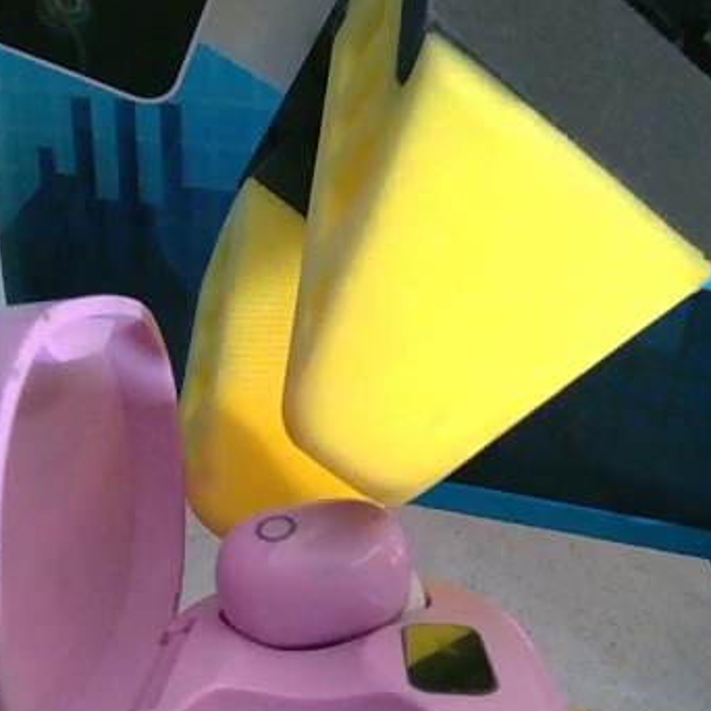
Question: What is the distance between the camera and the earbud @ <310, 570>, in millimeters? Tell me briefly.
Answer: The earbud @ <310, 570> is at a depth of 79 mm.

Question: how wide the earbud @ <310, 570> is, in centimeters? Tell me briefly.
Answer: The earbud @ <310, 570> has a width of 2.0 cm.

